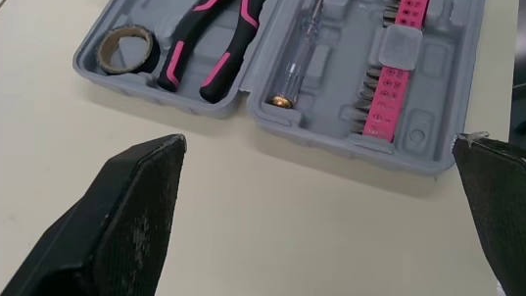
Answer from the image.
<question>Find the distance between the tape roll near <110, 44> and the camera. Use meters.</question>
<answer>0.265 meters.</answer>
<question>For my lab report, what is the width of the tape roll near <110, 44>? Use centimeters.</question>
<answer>4.2 centimeters.</answer>
